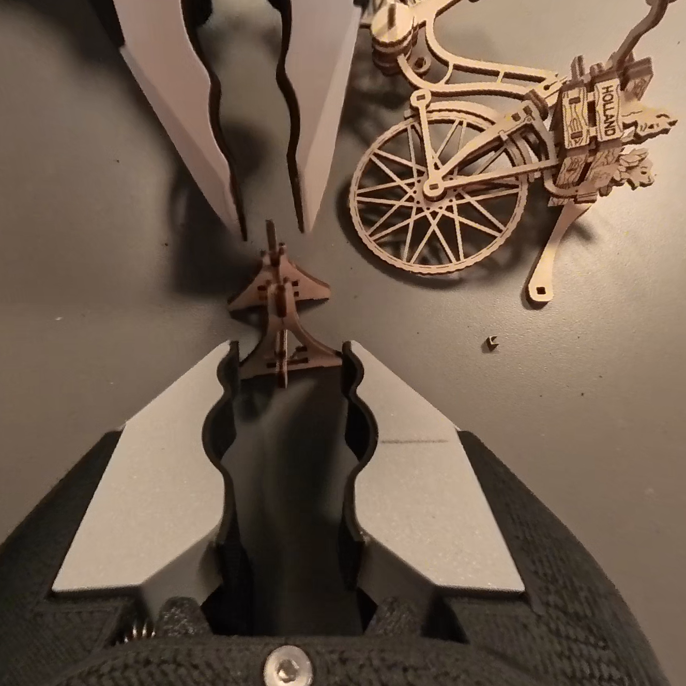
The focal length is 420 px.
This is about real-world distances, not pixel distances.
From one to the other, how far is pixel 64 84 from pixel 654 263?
271 mm

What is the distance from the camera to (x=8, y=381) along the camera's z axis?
5.48 inches

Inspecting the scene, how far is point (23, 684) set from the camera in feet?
0.143

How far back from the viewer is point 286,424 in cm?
14.5

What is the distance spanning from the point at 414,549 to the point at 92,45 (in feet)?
0.874

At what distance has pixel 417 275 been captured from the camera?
174 millimetres

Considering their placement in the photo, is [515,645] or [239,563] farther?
[239,563]

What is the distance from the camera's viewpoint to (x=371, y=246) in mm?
173

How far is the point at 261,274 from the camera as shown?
0.505 feet

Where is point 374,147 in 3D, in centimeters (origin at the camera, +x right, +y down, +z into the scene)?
(1.0, -7.8, 18.1)

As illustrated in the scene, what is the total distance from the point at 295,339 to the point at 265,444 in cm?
3.9

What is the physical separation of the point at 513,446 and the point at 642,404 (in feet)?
0.165

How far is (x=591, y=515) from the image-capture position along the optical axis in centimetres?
14.4

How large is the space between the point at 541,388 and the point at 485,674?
12.6cm

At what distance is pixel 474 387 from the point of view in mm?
158

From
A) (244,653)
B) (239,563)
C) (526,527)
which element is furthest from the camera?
(239,563)

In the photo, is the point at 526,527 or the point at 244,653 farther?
the point at 526,527

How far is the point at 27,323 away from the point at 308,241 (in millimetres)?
116

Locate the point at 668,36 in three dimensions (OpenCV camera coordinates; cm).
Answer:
(15.2, -14.5, 23.8)

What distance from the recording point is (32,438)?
0.133 metres

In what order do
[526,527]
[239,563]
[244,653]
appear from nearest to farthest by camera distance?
[244,653], [526,527], [239,563]

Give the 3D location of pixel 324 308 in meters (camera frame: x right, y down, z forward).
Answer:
(-0.009, -0.013, 0.164)
